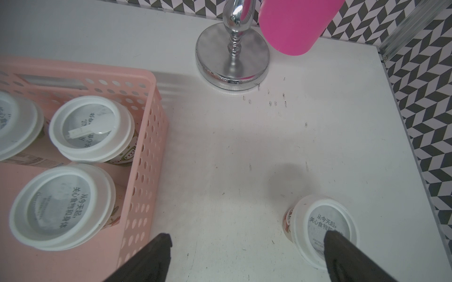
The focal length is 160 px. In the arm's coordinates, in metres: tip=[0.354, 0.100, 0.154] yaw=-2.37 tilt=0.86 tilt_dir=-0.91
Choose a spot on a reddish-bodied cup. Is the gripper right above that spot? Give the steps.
Reddish-bodied cup: at (318, 220)
Where the gripper would land: (227, 225)
Offset right in the image ≈ 0.099 m
Offset up in the image ≈ 0.008 m
Image right, in the arm's axes = (cos(yaw), sin(yaw)) = (cos(-2.37), sin(-2.37)) = (-0.717, -0.697)
Image up, in the arm's axes = (-sin(yaw), cos(yaw)) = (0.697, -0.717)
Move = offset right × image right + offset up × image up = 0.099 × (-0.717, -0.697) + 0.008 × (0.697, -0.717) = (-0.065, -0.075) m
Goal = tip + move = (0.354, 0.100) + (-0.065, -0.075) = (0.289, 0.025) m
Distance to move = √((-0.065)² + (-0.075)²) = 0.099 m
Lined up (within 0.02 m)? 0.099 ≥ 0.02, so no
